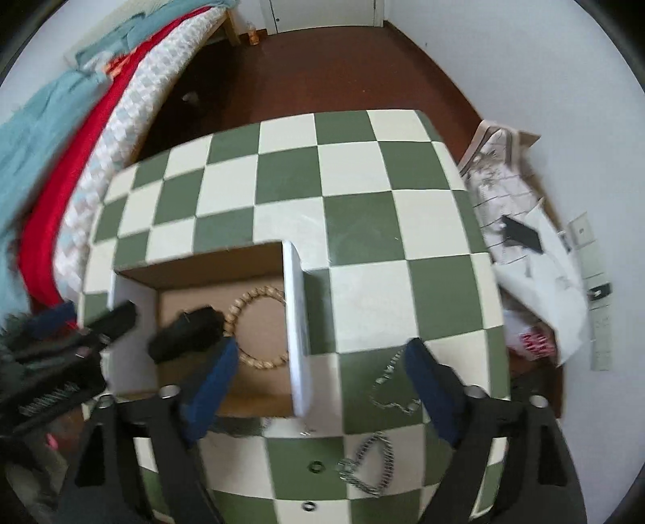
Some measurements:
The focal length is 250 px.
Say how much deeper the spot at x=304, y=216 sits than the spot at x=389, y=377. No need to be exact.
46 mm
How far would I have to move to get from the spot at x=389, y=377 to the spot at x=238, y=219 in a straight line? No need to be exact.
211 mm
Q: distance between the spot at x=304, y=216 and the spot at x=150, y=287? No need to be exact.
180 mm
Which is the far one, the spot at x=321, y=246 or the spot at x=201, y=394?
the spot at x=321, y=246
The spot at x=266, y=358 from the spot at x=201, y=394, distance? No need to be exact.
136 mm
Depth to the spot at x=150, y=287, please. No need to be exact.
219 mm
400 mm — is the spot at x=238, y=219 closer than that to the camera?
yes
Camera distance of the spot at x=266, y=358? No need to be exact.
205 mm
